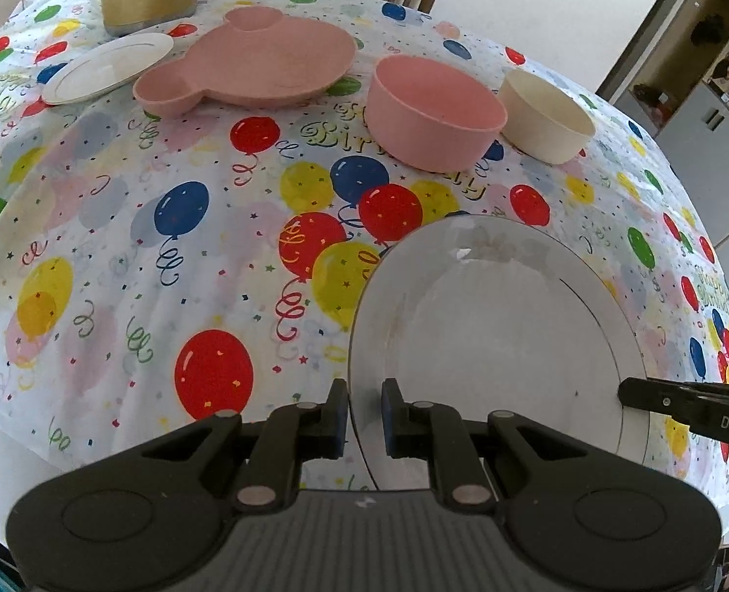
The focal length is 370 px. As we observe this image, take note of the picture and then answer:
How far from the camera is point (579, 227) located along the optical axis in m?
0.30

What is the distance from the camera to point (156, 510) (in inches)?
1.89

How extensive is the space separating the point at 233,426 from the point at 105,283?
157 millimetres

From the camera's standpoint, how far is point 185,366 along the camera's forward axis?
169 millimetres

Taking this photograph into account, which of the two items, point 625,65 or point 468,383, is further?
point 625,65

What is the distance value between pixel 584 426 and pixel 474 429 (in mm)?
142

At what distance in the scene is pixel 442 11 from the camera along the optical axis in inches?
37.52

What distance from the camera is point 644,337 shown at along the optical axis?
26.0 cm

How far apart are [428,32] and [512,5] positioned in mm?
832

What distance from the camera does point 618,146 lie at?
1.455ft

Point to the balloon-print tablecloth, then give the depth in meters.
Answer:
(123, 248), 0.190 meters

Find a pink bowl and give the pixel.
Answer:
(434, 108)

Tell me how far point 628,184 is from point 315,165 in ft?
1.38

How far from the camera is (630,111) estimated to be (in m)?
2.09

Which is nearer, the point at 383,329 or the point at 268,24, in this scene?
the point at 383,329

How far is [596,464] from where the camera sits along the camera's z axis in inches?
2.37

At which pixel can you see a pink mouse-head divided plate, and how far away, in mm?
(255, 65), 307 mm

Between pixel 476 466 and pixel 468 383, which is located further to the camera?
pixel 468 383

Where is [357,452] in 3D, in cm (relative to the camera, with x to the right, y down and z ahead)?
(-0.4, 7.8, 17.1)

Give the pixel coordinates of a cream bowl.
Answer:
(544, 114)

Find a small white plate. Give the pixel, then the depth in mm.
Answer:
(107, 67), 263 mm

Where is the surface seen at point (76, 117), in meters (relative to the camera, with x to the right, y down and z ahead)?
(-0.260, -0.163, 0.224)
